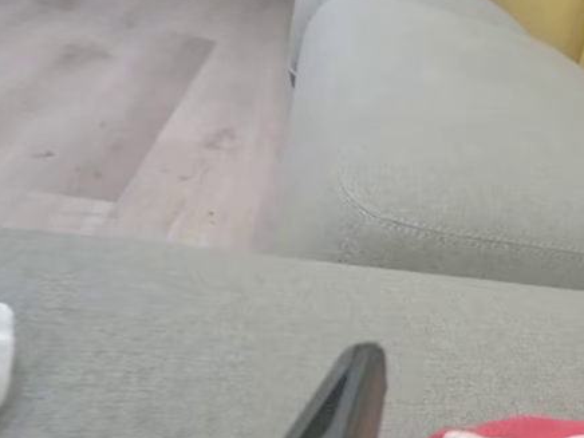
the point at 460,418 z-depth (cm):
23.9
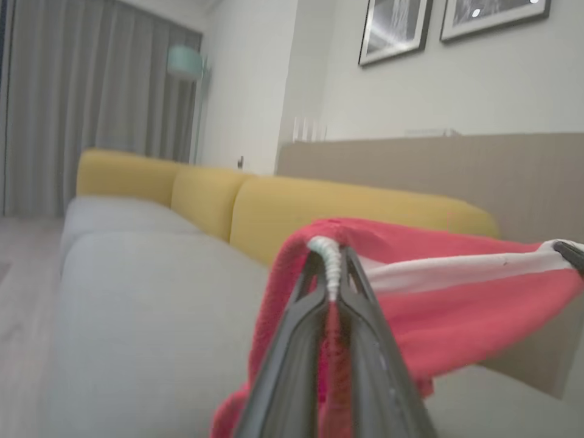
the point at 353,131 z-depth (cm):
166.4
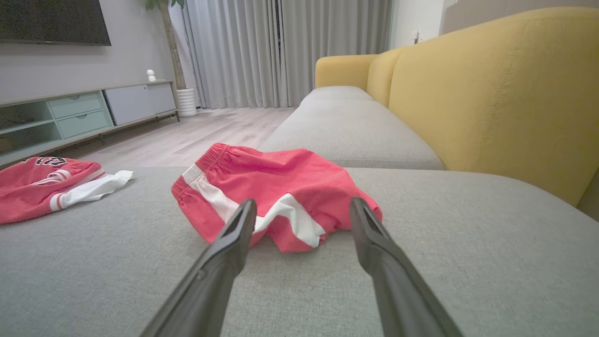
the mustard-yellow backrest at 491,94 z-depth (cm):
49.5
